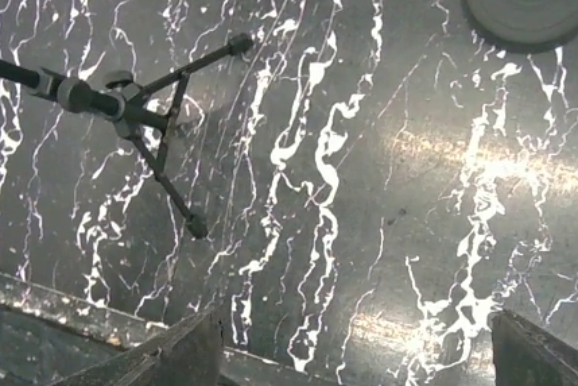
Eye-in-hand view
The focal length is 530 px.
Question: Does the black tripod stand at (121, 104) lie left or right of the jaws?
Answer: left

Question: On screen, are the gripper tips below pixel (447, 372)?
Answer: no

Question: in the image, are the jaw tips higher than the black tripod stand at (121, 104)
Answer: no

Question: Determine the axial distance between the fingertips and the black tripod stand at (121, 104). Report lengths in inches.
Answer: 9.8 in

